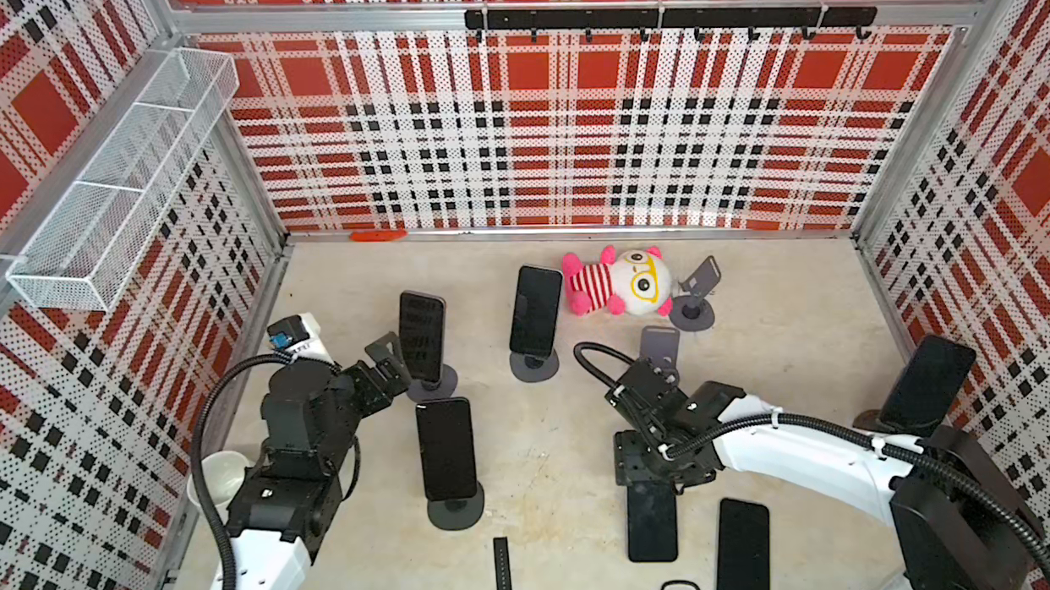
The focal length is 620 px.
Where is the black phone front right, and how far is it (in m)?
(742, 532), 0.855 m
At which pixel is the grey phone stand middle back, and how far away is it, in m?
(526, 367), 1.038 m
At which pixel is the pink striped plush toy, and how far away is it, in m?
(638, 281), 1.058 m
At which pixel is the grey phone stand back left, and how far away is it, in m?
(445, 389), 1.013 m
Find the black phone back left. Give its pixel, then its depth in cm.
(423, 316), 92.4 cm
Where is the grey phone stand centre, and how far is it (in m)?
(659, 342), 0.961 m
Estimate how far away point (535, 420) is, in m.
0.975
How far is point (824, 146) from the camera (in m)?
1.131
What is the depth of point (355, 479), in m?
0.690
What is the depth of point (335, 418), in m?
0.615
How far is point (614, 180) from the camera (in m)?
1.209
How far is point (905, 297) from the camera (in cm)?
114.7
